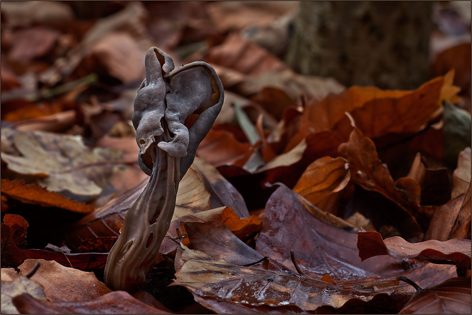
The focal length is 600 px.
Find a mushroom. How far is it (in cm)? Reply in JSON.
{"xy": [161, 158], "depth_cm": 19.1}
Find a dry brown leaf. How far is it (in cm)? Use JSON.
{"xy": [381, 178], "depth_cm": 25.2}
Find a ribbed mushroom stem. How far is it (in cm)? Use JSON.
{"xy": [146, 223], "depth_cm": 19.2}
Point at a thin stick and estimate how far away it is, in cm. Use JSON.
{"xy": [254, 262], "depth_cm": 20.8}
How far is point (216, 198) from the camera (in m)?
0.241
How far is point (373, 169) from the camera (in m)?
0.254
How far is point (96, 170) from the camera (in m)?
0.324
